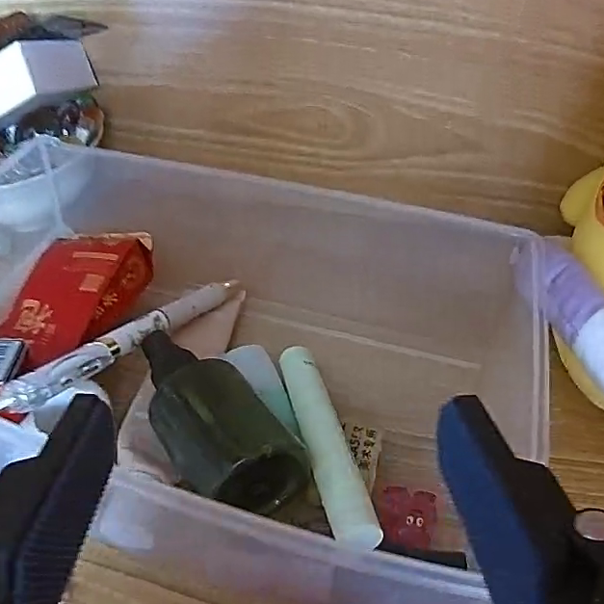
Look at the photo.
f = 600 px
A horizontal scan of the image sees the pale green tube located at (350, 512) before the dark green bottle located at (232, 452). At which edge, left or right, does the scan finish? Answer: left
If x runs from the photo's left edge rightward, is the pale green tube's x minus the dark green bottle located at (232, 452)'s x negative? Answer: no
